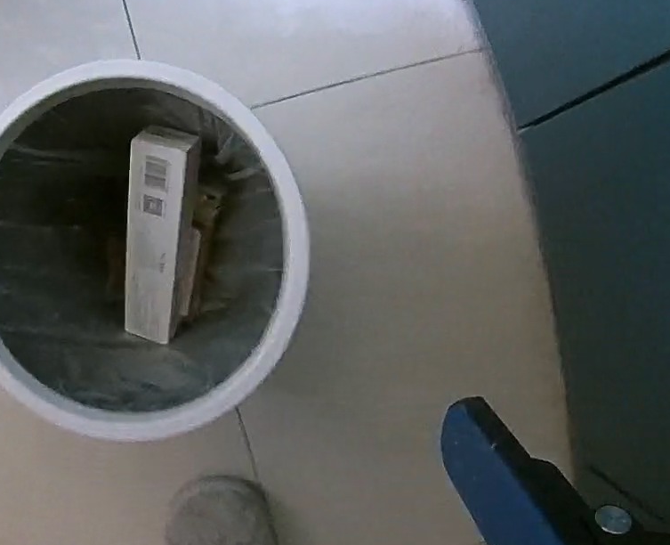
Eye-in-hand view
(1) What is the range offset of the point at x=184, y=508 behind the point at x=651, y=66, in cm? Just the number.
Solution: 24.8
(2) Determine the additional camera distance of the point at x=154, y=362 over the point at x=9, y=227. (Unit: cm) Just the number.
Solution: 9.3
(3) Who's closer to the camera, the point at x=570, y=366 or the point at x=88, y=217?
Solution: point at x=88, y=217
(4) What's the straight distance from the point at x=9, y=227 over to the point at x=651, y=66, in cm? Just the number.
Solution: 43.7
(5) I'd like to know the distance between the point at x=154, y=362 and the point at x=184, y=508. (Unit: cm) Just the number.
Solution: 22.6
